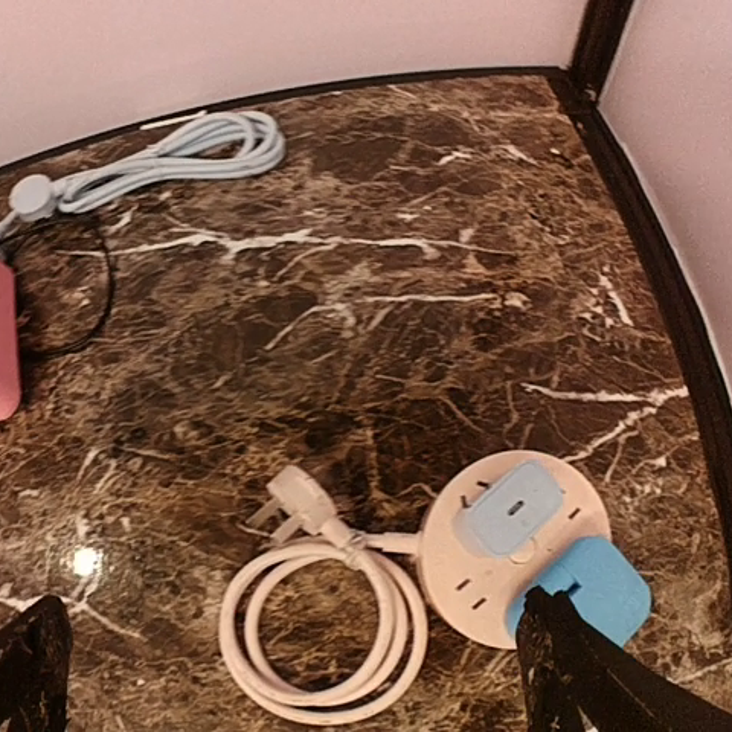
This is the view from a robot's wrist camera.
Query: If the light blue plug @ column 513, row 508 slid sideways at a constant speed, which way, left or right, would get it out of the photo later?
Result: Left
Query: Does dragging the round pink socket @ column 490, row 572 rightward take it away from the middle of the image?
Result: Yes
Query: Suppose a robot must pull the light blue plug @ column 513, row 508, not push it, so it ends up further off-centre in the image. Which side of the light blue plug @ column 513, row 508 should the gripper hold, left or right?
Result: Right
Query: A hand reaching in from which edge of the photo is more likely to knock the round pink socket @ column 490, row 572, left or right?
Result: Right
